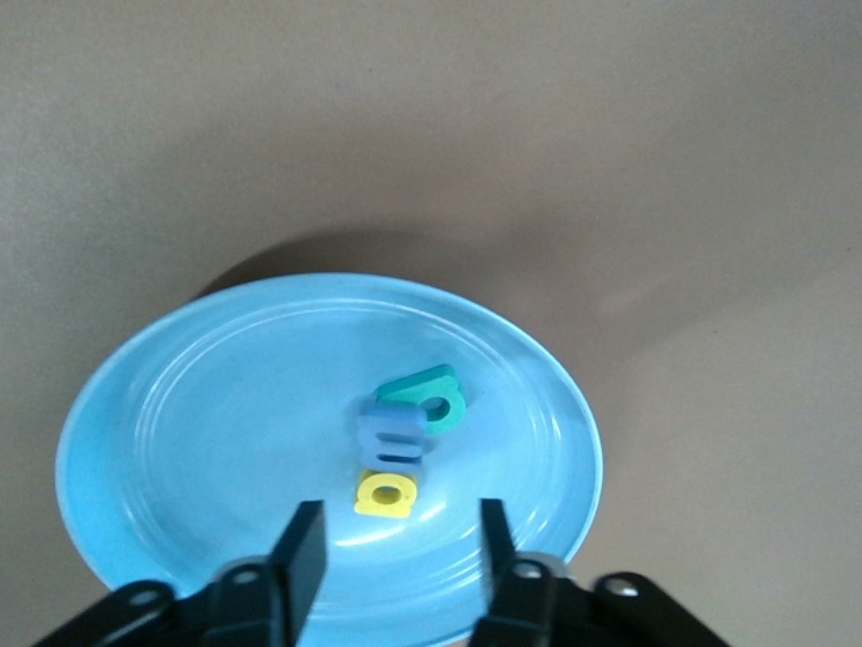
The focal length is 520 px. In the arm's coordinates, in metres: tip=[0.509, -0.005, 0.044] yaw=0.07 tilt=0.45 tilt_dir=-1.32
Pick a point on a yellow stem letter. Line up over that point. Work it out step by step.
Yellow stem letter: pixel (384, 491)
Where the gripper would land: (398, 437)
Gap right in the picture ≈ -0.007 m
Gap up in the picture ≈ -0.032 m
Picture right, in the arm's axes = (cos(yaw), sin(yaw)) = (cos(0.07), sin(0.07)) = (0.998, 0.070)
Picture up, in the arm's axes = (-sin(yaw), cos(yaw)) = (-0.070, 0.998)
Move = gap right × picture right + gap up × picture up = -0.007 × (0.998, 0.070) + (-0.032) × (-0.070, 0.998) = (-0.005, -0.032) m
New position = tip + move = (0.509, -0.005) + (-0.005, -0.032) = (0.504, -0.037) m
Distance to move = √((-0.005)² + (-0.032)²) = 0.032 m
Lined up before the move (within 0.02 m)? 0.032 ≥ 0.02, so no
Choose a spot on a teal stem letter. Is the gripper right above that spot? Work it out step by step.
Teal stem letter: pixel (428, 399)
Where the gripper would land: (398, 437)
Gap right in the picture ≈ 0.013 m
Gap up in the picture ≈ 0.014 m
Picture right, in the arm's axes = (cos(yaw), sin(yaw)) = (cos(0.07), sin(0.07)) = (0.998, 0.070)
Picture up, in the arm's axes = (-sin(yaw), cos(yaw)) = (-0.070, 0.998)
Move = gap right × picture right + gap up × picture up = 0.013 × (0.998, 0.070) + 0.014 × (-0.070, 0.998) = (0.012, 0.015) m
New position = tip + move = (0.509, -0.005) + (0.012, 0.015) = (0.521, 0.010) m
Distance to move = √(0.012² + 0.015²) = 0.019 m
Lined up (within 0.02 m)? 0.019 < 0.02, so yes
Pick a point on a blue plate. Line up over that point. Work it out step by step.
Blue plate: pixel (202, 418)
Where the gripper would land: (398, 437)
Gap right in the picture ≈ -0.071 m
Gap up in the picture ≈ 0.013 m
Picture right, in the arm's axes = (cos(yaw), sin(yaw)) = (cos(0.07), sin(0.07)) = (0.998, 0.070)
Picture up, in the arm's axes = (-sin(yaw), cos(yaw)) = (-0.070, 0.998)
Move = gap right × picture right + gap up × picture up = -0.071 × (0.998, 0.070) + 0.013 × (-0.070, 0.998) = (-0.072, 0.008) m
New position = tip + move = (0.509, -0.005) + (-0.072, 0.008) = (0.437, 0.003) m
Distance to move = √((-0.072)² + 0.008²) = 0.072 m
Lined up before the move (within 0.02 m)? 0.072 ≥ 0.02, so no
